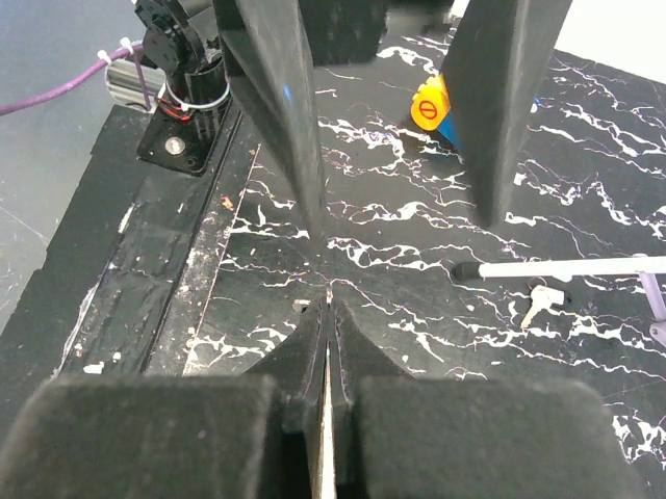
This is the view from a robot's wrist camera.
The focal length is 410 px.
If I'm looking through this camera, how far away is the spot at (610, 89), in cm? 56.7
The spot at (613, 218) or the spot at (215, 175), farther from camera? spot at (613, 218)
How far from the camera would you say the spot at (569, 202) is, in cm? 49.1
